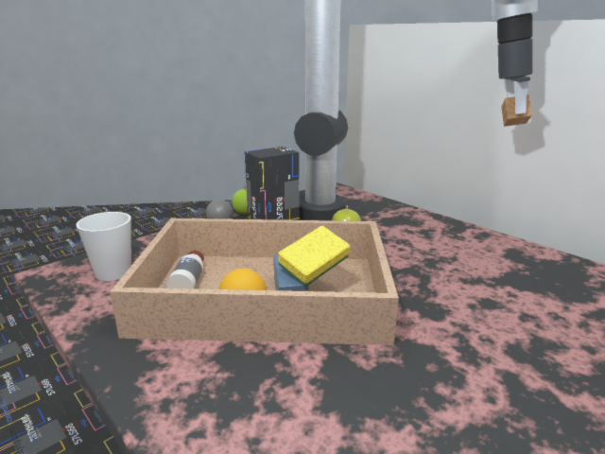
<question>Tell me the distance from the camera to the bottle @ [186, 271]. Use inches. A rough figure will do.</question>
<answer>Estimated at 28 in.</answer>
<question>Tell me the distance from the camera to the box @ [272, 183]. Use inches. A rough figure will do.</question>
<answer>Estimated at 35 in.</answer>
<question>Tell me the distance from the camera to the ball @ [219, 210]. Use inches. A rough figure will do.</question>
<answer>Estimated at 37 in.</answer>
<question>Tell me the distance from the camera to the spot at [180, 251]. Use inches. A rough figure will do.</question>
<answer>Estimated at 33 in.</answer>
